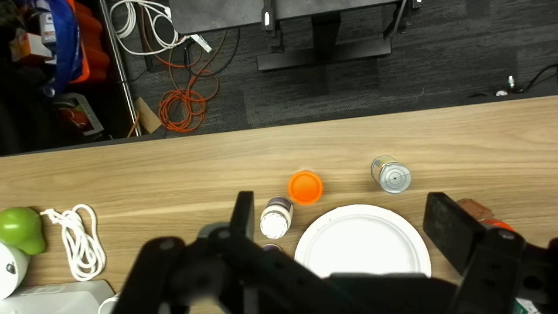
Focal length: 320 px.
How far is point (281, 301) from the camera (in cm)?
8.1
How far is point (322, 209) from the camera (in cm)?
53.8
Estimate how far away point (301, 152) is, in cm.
52.9
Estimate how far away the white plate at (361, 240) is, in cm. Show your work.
Real size ≈ 19.7 cm
Edges: (299, 241), (422, 240)
Size in pixels = √((422 - 299)² + (241 - 240)²) = 123 px
Depth = focal length · real size / size in pixels = 320 · 19.7 / 123 = 51.3 cm
